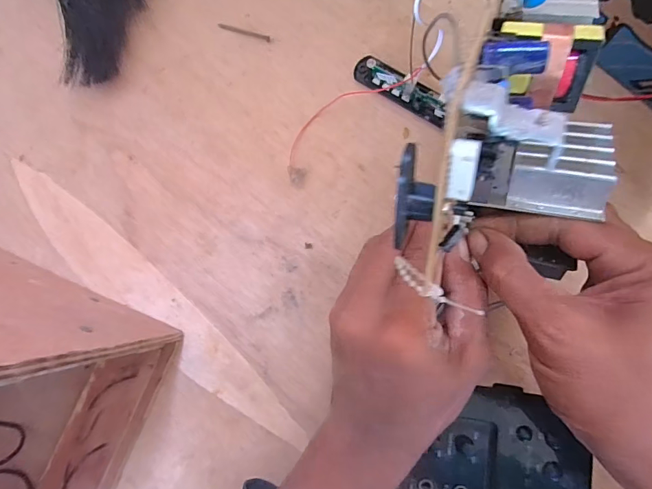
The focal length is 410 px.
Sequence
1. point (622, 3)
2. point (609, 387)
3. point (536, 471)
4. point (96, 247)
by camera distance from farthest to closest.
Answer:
point (96, 247)
point (622, 3)
point (536, 471)
point (609, 387)

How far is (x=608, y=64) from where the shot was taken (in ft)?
1.085

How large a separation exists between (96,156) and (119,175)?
1.18 inches

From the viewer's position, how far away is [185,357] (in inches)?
13.63

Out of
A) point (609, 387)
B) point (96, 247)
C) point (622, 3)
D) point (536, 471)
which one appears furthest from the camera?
point (96, 247)

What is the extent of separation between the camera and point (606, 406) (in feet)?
0.573

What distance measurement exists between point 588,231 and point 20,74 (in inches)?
18.77

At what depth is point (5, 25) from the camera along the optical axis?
0.388 meters

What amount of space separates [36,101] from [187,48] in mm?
150

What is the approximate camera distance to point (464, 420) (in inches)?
10.84

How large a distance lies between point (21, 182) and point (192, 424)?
26.9 cm

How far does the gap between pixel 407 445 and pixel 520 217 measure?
0.450ft

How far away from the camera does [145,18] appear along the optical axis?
0.382 m

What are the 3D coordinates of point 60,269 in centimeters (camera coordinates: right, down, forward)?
(-23.7, 2.2, 36.3)

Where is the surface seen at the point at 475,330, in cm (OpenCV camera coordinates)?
(8.0, 4.6, 21.6)

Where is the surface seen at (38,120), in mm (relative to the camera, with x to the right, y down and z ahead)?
(-267, -115, 378)

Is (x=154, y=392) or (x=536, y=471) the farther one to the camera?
(x=154, y=392)

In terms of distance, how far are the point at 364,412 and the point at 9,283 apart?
0.244 metres

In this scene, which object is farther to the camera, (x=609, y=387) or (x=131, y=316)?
(x=131, y=316)

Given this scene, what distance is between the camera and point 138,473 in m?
0.334

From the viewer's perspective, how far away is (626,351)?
0.172 meters

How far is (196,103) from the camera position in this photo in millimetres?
371
